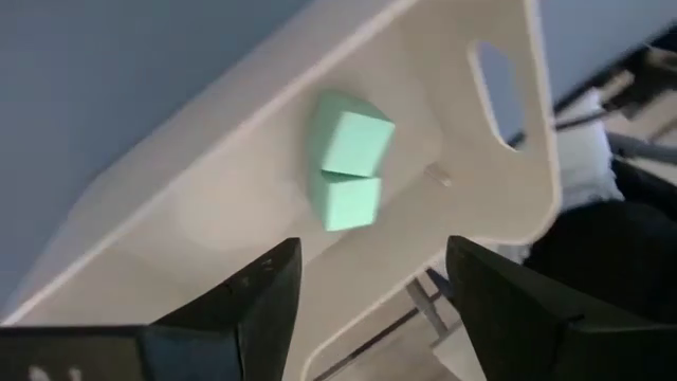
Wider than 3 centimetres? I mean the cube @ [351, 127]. yes
